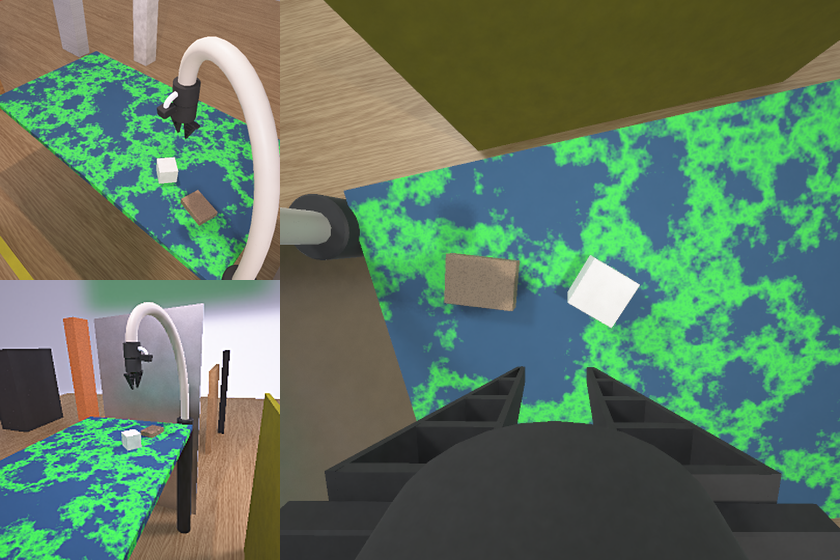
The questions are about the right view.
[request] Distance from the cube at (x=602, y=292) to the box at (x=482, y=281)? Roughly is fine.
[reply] 16 cm
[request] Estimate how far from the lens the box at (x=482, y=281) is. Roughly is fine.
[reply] 33 cm
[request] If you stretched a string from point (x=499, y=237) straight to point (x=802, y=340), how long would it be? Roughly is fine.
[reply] 46 cm
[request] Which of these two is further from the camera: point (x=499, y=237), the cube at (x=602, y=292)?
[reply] Point (x=499, y=237)
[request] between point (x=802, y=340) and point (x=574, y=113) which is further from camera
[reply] Point (x=574, y=113)
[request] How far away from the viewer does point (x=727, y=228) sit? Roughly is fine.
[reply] 33 cm
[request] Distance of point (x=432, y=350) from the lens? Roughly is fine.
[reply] 37 cm
